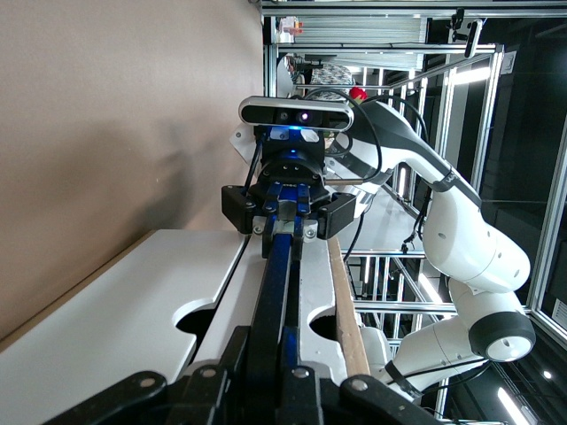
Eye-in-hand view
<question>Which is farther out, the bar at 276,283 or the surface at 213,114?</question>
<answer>The surface at 213,114 is further away.</answer>
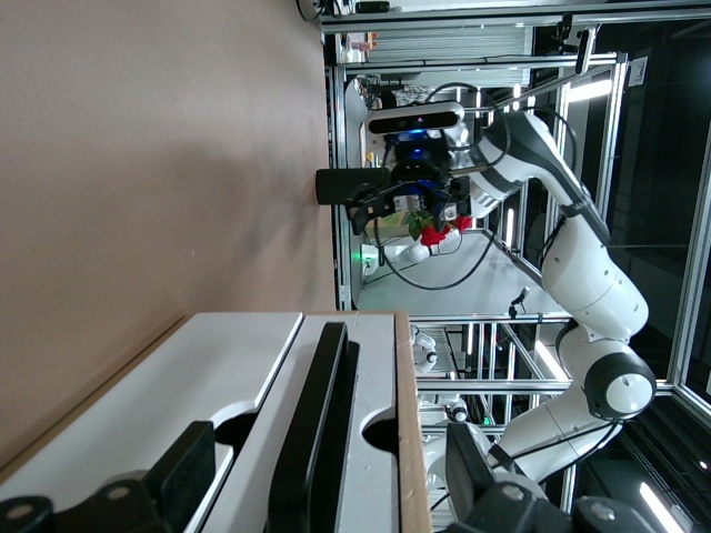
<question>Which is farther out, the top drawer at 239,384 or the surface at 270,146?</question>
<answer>The surface at 270,146 is further away.</answer>
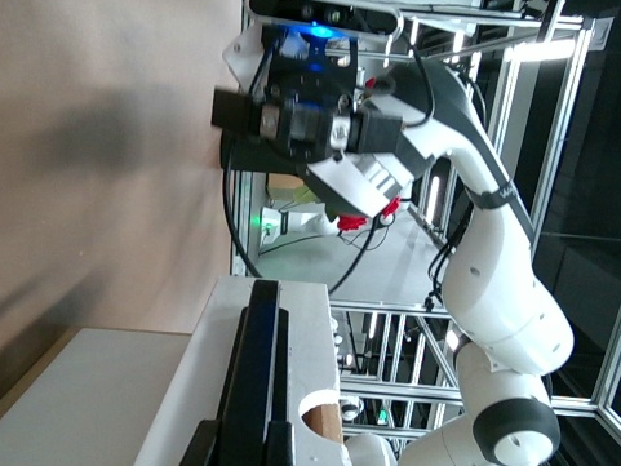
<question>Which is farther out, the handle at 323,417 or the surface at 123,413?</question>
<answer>The surface at 123,413 is further away.</answer>
